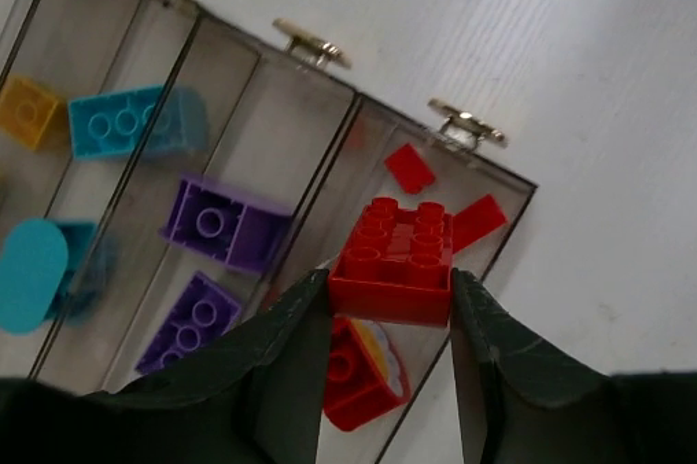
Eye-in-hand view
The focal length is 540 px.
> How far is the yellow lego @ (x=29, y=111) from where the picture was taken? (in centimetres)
Estimated at 28.9 centimeters.
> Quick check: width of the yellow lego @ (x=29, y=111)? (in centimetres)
Around 4.2 centimeters across.
